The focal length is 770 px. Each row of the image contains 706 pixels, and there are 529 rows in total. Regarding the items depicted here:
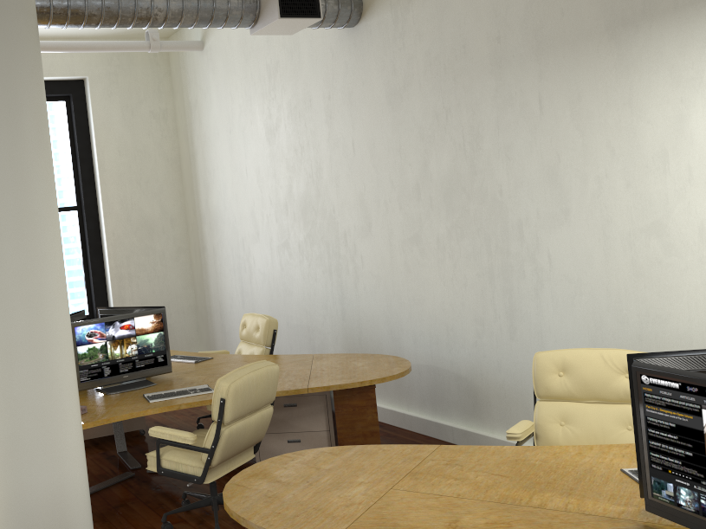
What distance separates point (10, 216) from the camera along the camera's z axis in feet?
8.51

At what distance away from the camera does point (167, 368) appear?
5.80 meters

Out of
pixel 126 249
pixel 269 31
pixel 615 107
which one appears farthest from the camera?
pixel 126 249

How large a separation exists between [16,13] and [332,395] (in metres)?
3.98

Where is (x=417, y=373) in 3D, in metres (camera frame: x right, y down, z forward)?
(0.51, 0.90, 6.67)

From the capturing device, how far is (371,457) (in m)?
3.72

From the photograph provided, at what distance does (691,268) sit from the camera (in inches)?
187

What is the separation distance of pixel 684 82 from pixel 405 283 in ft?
8.75

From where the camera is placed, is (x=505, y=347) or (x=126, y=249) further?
(x=126, y=249)

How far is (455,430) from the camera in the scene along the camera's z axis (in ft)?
20.7

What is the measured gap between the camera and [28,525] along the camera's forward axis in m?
2.64

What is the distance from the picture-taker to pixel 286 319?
829 centimetres

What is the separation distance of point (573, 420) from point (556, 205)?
4.95 ft

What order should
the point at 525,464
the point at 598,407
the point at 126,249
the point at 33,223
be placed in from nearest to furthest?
the point at 33,223, the point at 525,464, the point at 598,407, the point at 126,249

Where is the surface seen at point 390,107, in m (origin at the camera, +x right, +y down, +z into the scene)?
(0.29, -1.29, 6.53)

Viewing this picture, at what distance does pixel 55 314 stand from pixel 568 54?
371cm

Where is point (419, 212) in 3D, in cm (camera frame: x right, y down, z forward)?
(51, -42, 641)

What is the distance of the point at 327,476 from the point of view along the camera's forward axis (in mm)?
3475

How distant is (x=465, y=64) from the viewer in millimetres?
5826

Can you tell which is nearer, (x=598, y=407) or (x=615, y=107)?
(x=598, y=407)

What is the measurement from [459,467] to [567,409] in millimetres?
1174

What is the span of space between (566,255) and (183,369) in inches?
116

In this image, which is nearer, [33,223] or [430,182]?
[33,223]
